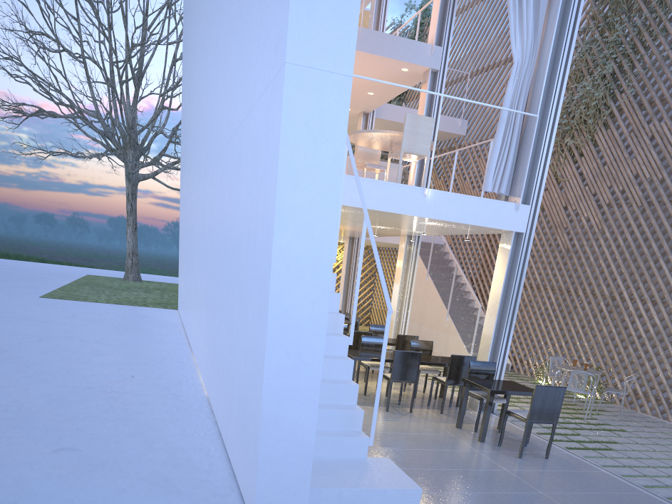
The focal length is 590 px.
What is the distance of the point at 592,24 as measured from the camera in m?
6.46

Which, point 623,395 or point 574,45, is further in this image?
point 623,395

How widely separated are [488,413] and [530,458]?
0.36 metres

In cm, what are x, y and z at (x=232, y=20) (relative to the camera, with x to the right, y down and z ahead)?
(-47, -97, 326)

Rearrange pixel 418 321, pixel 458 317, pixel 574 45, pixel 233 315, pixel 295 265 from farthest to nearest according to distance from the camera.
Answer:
1. pixel 418 321
2. pixel 458 317
3. pixel 574 45
4. pixel 233 315
5. pixel 295 265

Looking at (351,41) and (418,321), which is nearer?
(351,41)

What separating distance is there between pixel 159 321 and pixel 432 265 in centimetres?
346

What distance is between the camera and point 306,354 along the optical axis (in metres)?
1.91

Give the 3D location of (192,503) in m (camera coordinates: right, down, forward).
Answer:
(-0.54, 0.88, 2.03)

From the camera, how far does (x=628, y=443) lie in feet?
12.4

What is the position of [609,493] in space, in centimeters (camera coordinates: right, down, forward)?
(134, 110, 265)

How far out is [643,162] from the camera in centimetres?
566

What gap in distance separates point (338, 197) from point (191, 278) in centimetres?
428

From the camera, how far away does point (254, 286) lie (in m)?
2.18

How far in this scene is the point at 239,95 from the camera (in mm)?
2881

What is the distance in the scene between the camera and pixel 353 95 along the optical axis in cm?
724

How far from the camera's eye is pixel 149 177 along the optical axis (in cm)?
1469

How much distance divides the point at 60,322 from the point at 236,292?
4.61m

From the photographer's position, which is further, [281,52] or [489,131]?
[489,131]

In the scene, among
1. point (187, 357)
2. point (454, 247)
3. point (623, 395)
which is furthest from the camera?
point (454, 247)

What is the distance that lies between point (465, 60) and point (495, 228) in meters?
4.98

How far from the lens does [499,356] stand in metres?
4.23

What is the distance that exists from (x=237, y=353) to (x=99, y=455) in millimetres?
770
